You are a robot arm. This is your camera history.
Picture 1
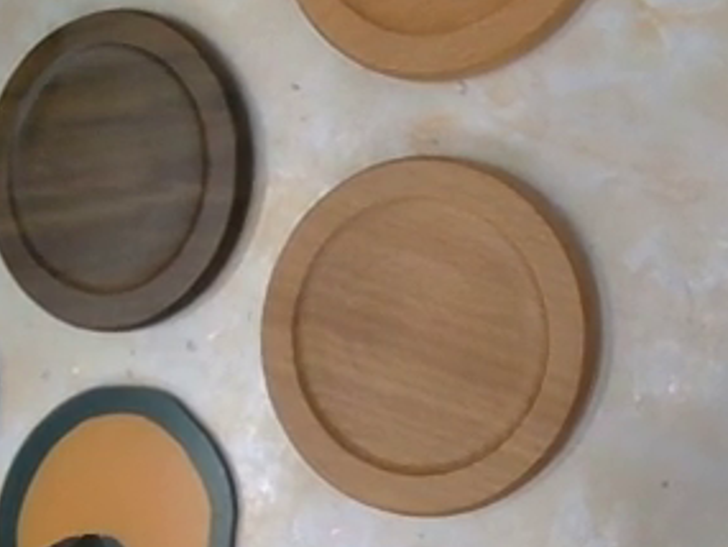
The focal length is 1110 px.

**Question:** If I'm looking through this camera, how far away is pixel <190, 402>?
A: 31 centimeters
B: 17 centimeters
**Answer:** A

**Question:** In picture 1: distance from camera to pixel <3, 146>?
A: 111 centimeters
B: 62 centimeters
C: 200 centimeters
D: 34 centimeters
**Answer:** D

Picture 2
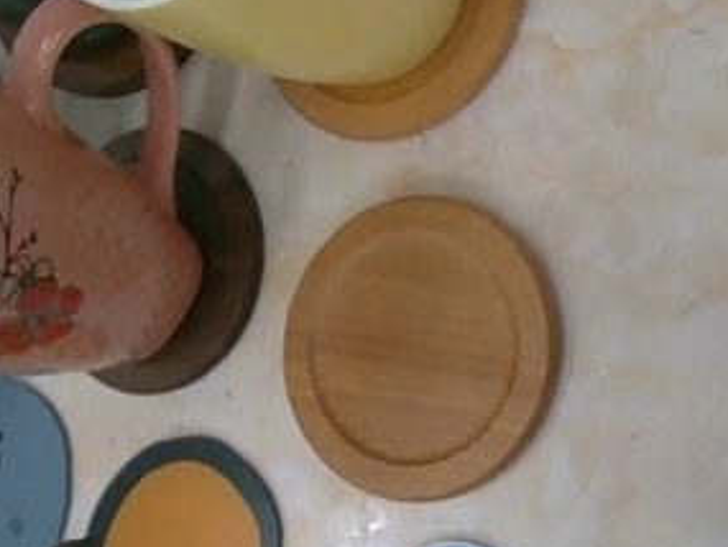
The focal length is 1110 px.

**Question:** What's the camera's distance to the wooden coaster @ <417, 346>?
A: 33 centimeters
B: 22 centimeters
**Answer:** A

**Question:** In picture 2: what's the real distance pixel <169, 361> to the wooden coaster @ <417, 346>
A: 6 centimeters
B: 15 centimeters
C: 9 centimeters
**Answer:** C

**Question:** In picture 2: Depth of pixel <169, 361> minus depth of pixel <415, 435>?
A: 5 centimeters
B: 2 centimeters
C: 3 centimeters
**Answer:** A

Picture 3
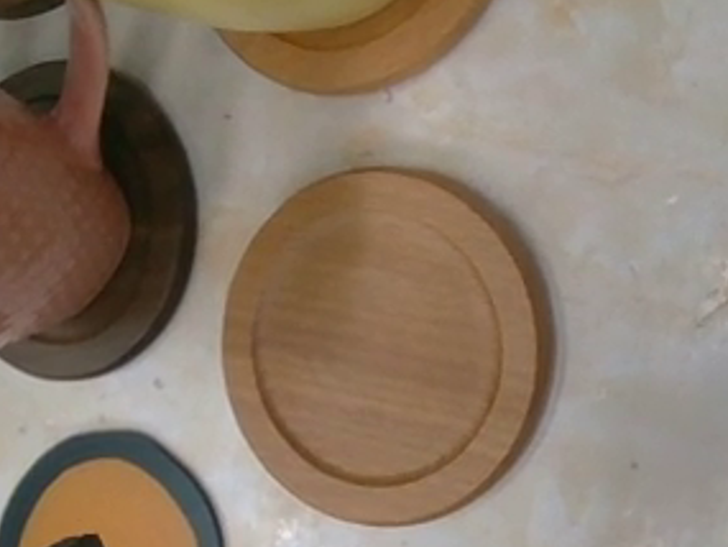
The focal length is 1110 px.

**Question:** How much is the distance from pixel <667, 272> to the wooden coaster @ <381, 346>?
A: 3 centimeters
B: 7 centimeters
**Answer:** B

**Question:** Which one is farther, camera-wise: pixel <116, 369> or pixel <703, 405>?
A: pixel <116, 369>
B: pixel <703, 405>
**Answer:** A

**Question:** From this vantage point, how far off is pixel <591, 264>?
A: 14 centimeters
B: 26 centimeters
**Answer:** B

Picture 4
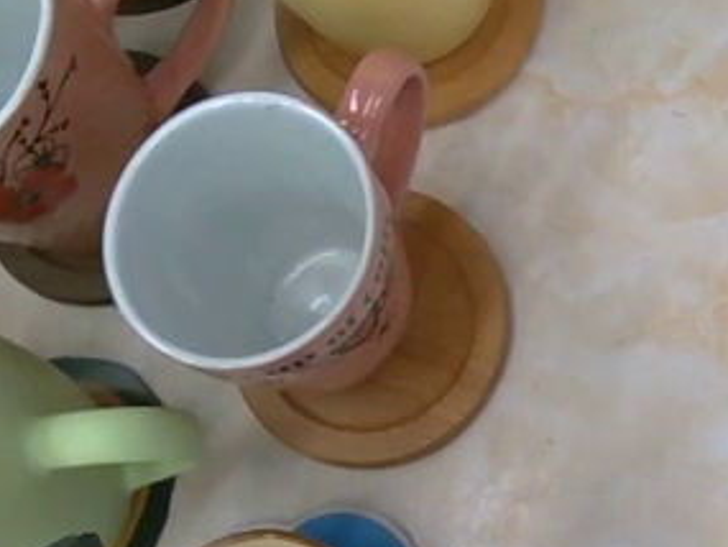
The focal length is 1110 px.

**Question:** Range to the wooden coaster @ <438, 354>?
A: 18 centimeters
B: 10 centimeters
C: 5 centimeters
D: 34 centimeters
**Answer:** D

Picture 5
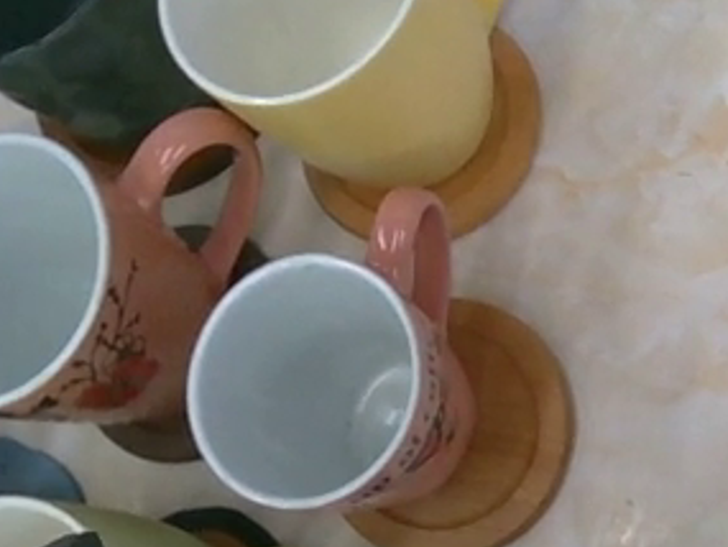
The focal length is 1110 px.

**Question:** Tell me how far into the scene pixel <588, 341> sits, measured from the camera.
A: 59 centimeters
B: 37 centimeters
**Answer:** B

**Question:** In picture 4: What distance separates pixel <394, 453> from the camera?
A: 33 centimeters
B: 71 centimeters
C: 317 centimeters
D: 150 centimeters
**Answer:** A

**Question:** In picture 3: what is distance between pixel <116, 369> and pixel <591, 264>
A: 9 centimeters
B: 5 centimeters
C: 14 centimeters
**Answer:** C

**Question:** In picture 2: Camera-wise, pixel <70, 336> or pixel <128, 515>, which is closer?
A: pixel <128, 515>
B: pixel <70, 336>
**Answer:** B

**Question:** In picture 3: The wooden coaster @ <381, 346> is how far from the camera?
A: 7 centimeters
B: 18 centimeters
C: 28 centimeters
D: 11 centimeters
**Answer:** C

